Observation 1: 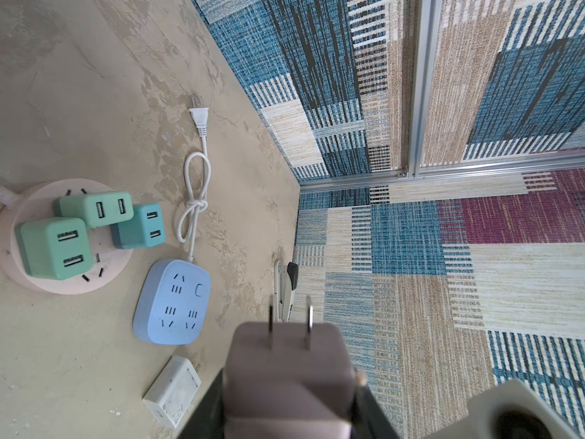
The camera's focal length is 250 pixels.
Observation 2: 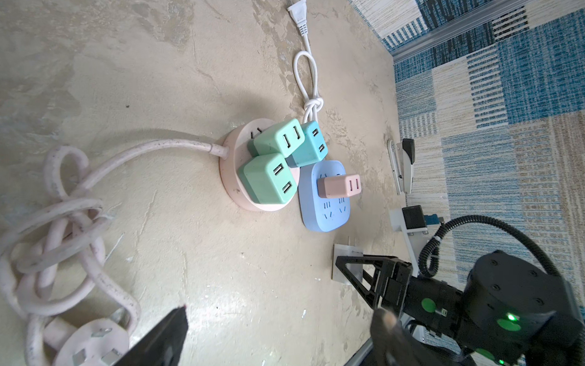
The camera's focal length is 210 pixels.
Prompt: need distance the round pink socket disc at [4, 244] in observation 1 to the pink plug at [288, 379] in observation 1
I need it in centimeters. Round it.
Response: 25 cm

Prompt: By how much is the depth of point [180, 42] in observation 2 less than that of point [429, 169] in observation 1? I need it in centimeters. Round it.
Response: 57 cm

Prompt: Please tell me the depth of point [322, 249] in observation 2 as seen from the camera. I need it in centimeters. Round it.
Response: 35 cm

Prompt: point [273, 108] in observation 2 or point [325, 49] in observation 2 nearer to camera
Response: Point [273, 108] in observation 2

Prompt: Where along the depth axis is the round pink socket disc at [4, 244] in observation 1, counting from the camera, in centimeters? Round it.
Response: 19 cm

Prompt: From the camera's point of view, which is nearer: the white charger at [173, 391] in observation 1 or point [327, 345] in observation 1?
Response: Point [327, 345] in observation 1

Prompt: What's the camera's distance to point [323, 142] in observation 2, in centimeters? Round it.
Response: 24 cm

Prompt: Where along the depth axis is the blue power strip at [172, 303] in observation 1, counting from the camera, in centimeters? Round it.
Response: 32 cm

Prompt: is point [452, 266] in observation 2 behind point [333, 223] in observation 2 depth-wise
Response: Yes

